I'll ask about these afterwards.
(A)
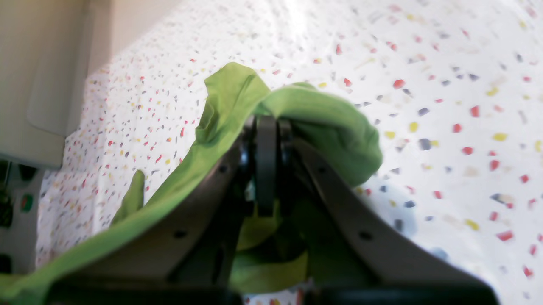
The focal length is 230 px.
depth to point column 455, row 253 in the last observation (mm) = 216
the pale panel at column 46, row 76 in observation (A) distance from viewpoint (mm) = 652
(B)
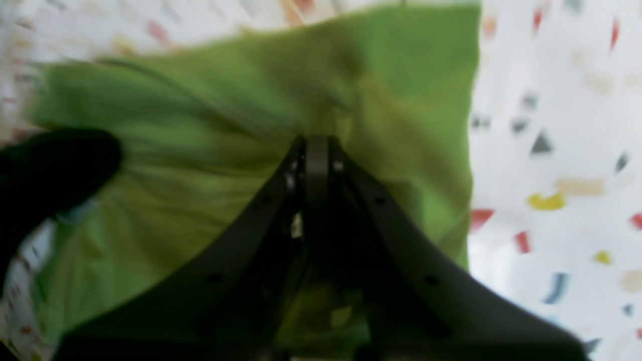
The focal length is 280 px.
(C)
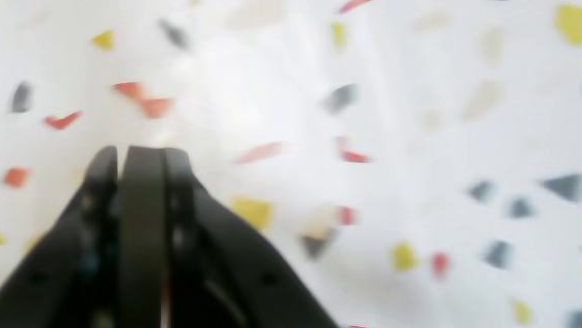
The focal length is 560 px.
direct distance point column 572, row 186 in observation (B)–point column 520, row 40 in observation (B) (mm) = 63
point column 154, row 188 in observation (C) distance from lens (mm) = 98
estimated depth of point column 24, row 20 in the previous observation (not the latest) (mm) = 191
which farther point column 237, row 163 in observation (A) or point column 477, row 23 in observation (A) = point column 477, row 23 in observation (A)
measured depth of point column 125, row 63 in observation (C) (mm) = 174
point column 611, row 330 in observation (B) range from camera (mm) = 108
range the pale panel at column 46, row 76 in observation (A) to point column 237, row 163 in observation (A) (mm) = 873
